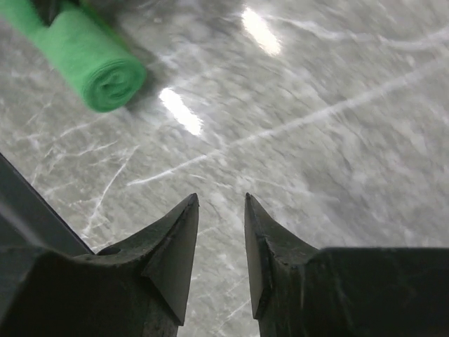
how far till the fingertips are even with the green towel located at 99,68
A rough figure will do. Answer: I'd say 12 cm.
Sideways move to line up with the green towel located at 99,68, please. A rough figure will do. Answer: I'd say 10 cm to the left.
